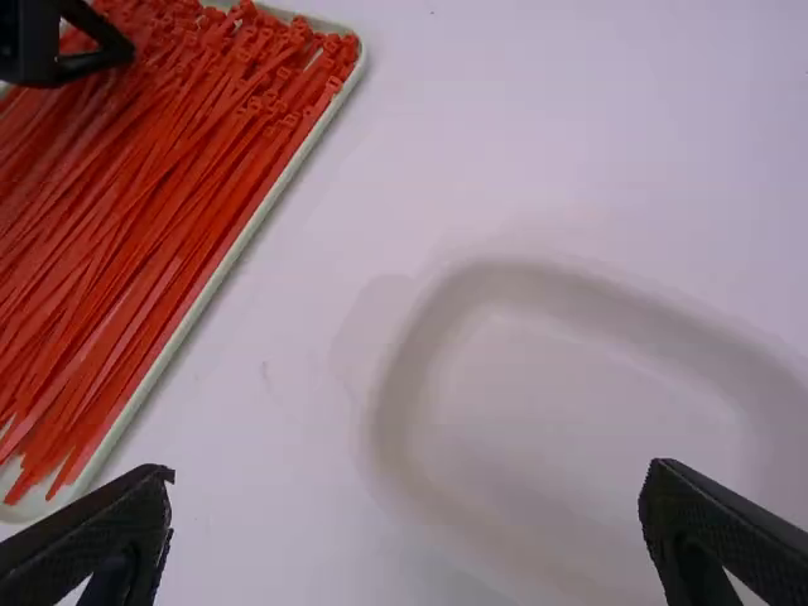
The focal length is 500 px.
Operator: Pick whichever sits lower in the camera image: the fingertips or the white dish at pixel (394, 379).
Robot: the fingertips
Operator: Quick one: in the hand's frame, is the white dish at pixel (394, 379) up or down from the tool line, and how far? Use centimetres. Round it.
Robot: 6 cm down
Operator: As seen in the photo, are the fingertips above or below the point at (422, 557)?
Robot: above
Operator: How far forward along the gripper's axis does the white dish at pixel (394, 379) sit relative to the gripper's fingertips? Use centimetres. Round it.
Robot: 13 cm
